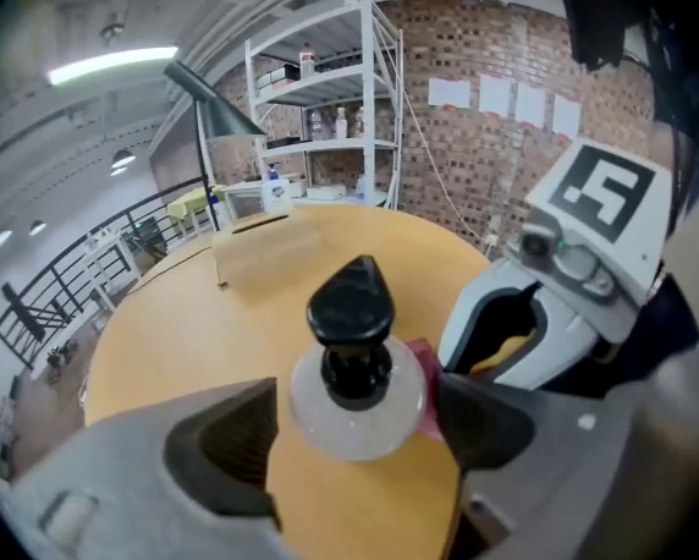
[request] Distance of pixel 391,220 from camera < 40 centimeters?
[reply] No
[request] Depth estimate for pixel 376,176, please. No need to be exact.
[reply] Around 148 centimeters
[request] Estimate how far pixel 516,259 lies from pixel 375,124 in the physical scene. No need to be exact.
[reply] Around 169 centimeters
